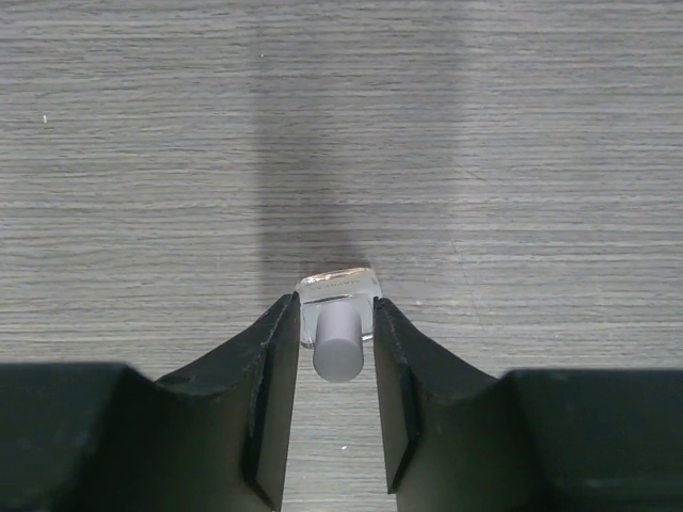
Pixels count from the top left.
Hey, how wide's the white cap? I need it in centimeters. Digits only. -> 1.4
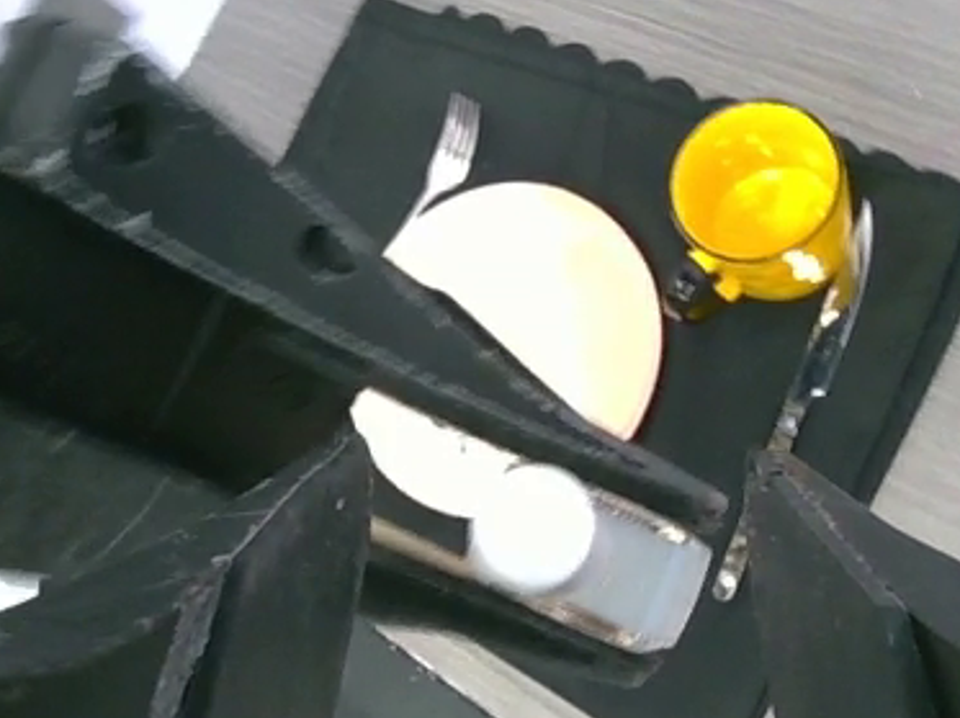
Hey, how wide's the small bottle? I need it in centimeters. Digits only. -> 2.1
